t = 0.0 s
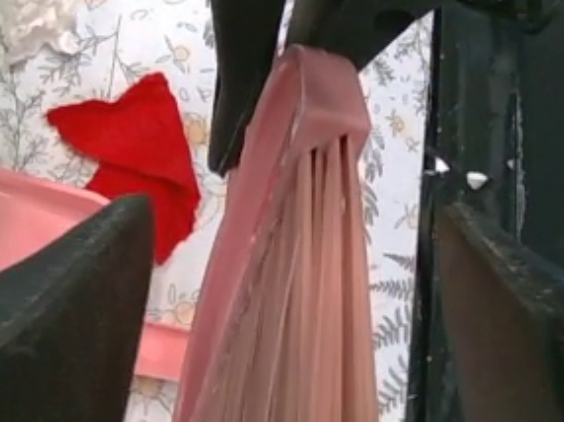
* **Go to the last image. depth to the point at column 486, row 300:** 108 mm.
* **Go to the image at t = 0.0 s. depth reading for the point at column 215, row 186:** 451 mm.
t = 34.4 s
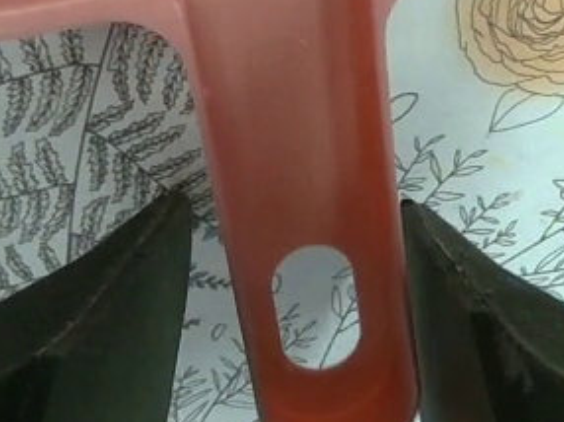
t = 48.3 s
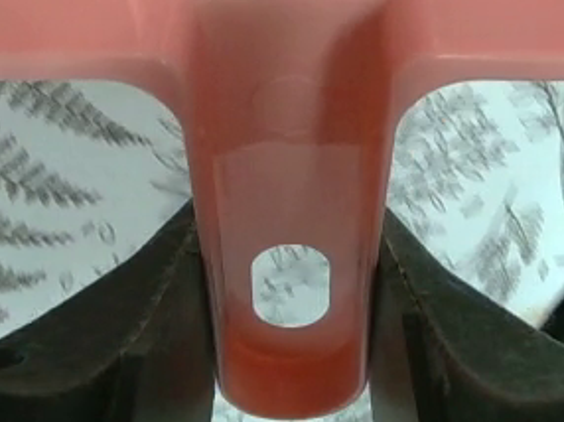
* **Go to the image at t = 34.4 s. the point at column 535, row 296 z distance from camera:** 98 mm.
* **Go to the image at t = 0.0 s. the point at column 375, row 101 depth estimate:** 499 mm.
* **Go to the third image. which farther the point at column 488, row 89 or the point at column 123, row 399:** The point at column 488, row 89.
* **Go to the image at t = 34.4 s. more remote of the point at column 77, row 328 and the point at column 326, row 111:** The point at column 326, row 111.
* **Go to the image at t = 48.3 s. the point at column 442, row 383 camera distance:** 79 mm.
